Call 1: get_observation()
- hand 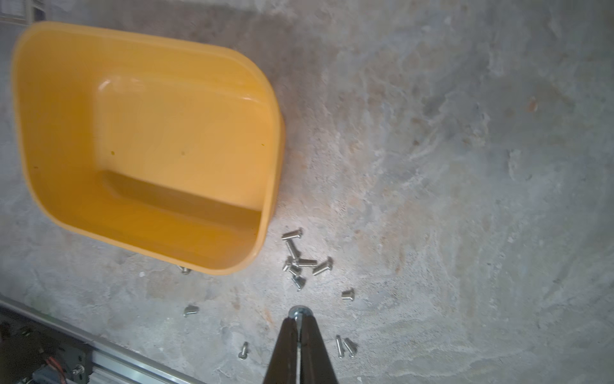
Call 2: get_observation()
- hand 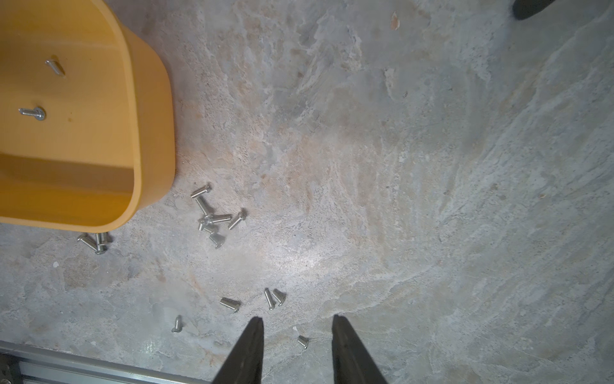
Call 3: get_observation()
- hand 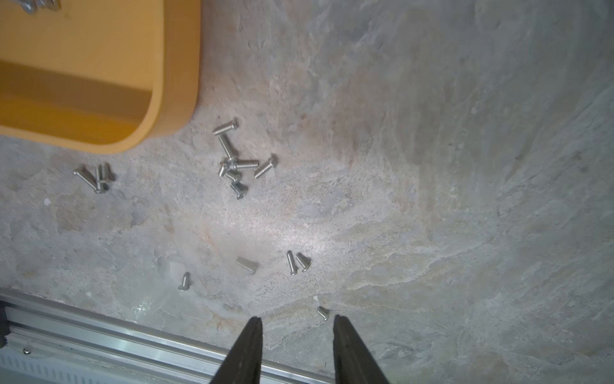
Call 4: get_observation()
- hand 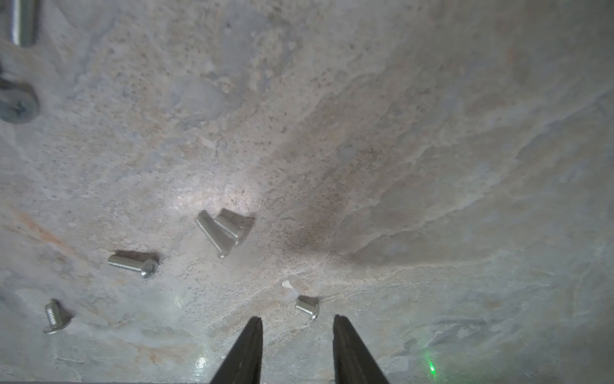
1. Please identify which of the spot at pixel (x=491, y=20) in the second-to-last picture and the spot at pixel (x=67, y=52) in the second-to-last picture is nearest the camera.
The spot at pixel (x=491, y=20) in the second-to-last picture.
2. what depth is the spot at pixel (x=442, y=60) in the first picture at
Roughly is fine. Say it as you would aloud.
Eighteen centimetres.
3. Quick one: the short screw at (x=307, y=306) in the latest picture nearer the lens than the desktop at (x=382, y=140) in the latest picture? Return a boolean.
False
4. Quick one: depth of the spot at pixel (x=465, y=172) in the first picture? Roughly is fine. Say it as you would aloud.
Nineteen centimetres.
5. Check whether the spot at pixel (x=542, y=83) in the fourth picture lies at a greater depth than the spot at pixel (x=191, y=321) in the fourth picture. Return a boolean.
False
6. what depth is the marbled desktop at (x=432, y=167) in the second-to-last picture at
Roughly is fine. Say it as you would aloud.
Nineteen centimetres.
